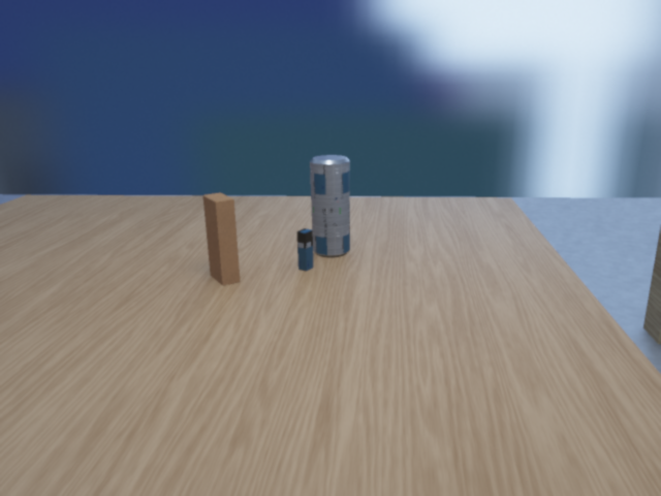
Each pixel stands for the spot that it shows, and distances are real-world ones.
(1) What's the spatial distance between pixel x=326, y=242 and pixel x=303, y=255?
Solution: 56 mm
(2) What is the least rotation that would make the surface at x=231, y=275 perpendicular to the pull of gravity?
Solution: 90°
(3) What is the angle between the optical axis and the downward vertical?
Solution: 72°
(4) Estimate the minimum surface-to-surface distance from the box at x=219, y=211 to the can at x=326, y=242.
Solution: 126 mm
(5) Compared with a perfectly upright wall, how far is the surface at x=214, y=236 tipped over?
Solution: 0°
